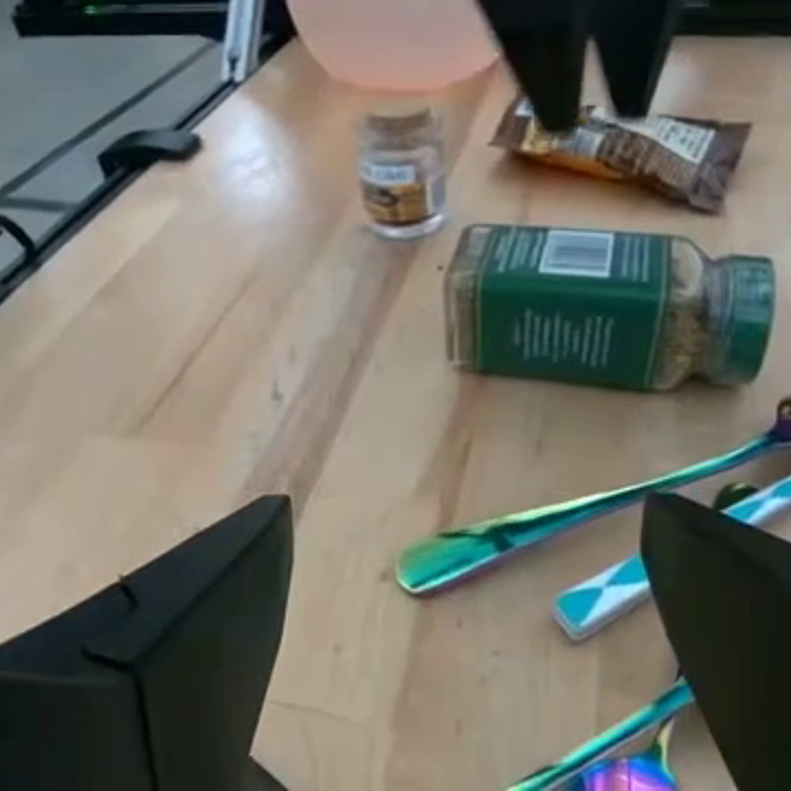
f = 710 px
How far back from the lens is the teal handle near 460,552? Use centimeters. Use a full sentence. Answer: The z-distance from the camera to the teal handle near 460,552 is 20.3cm.
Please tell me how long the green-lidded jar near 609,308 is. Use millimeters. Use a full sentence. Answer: Judging from the image, the green-lidded jar near 609,308 is about 106mm long.
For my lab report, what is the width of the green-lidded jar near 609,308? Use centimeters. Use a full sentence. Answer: The span of the green-lidded jar near 609,308 from edge to edge is 5.4cm.
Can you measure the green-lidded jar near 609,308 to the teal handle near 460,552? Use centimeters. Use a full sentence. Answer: The distance from the green-lidded jar near 609,308 to the teal handle near 460,552 is 9.4cm.
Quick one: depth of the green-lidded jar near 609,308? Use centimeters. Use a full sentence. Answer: The range from the camera to the green-lidded jar near 609,308 is 23.2cm.
